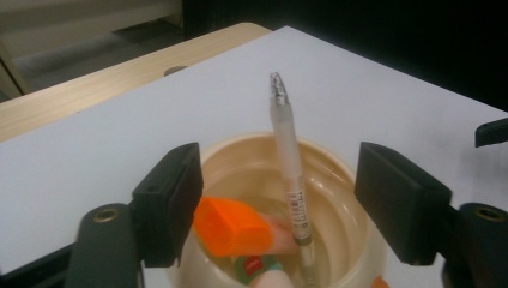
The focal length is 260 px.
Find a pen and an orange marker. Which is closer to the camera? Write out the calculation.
Pen: at (280, 111), depth ≈ 12.6 cm
Orange marker: at (239, 232), depth ≈ 10.0 cm
Comparison: 10.0 < 12.6
Closer to the camera: orange marker
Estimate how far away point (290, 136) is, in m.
0.13
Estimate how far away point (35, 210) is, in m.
0.20
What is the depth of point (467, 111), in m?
0.36
